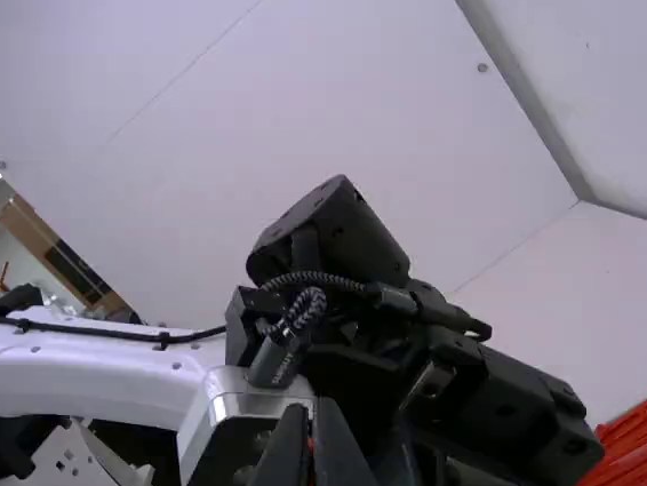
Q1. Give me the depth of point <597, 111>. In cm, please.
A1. 66 centimetres

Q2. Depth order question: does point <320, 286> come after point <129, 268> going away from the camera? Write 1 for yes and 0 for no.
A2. 0

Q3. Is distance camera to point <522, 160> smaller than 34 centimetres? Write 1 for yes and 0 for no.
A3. 0

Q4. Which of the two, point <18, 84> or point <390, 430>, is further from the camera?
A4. point <18, 84>

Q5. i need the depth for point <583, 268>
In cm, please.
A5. 68 centimetres

